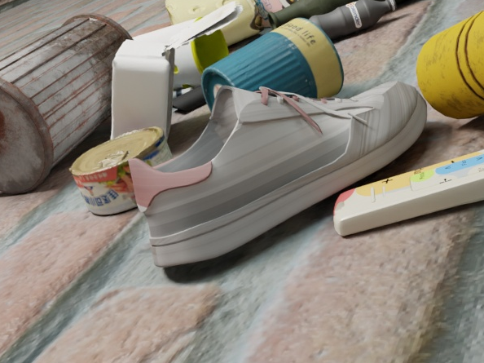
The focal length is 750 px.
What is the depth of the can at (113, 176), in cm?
65.0
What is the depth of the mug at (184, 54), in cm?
91.4
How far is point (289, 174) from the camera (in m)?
0.482
